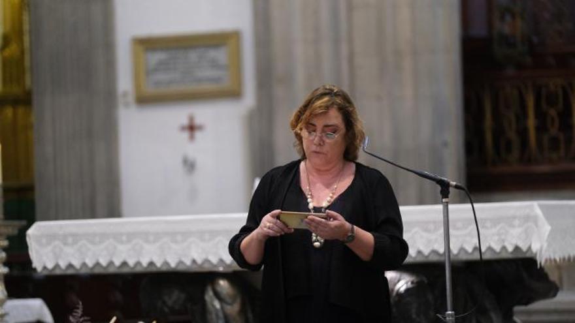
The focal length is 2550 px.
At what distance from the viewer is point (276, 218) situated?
8453 millimetres

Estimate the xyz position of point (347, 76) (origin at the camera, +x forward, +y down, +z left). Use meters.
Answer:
(20.14, -0.68, -0.47)

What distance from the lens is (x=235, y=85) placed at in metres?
20.9

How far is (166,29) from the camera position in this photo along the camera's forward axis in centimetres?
2128

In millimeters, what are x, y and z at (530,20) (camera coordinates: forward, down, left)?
(21578, -1194, -2058)

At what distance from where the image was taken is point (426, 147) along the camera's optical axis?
19.8 m

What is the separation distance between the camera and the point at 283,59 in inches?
805

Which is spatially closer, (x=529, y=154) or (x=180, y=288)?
(x=180, y=288)

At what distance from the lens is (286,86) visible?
2042cm

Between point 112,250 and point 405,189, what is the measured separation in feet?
20.7

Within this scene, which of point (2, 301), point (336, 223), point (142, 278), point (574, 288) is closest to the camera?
point (336, 223)

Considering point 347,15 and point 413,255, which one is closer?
point 413,255

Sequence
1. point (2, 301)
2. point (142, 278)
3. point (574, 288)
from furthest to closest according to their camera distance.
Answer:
point (574, 288), point (142, 278), point (2, 301)

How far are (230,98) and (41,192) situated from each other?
5.94 feet

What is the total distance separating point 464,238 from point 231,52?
817 cm

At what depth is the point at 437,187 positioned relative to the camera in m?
19.7

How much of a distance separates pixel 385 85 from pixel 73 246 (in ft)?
21.7

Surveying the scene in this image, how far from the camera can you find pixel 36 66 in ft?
70.4

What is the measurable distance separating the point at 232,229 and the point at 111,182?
304 inches

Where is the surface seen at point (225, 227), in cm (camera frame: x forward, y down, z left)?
(1340, 35, 32)

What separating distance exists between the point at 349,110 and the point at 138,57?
482 inches

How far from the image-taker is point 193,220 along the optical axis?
1347 cm
